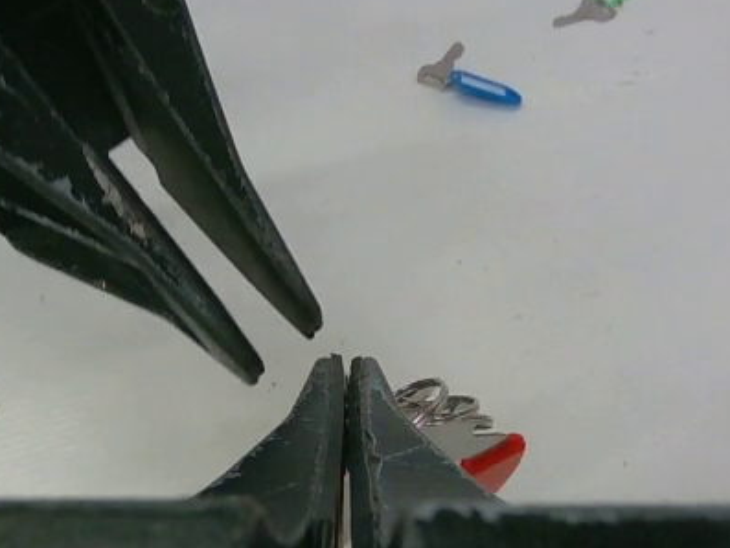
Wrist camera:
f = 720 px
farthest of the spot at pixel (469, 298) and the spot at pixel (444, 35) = The spot at pixel (444, 35)
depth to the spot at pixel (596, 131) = 45 cm
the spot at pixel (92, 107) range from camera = 16 cm
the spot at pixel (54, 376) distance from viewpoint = 32 cm
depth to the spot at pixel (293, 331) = 35 cm
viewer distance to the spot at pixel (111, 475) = 30 cm
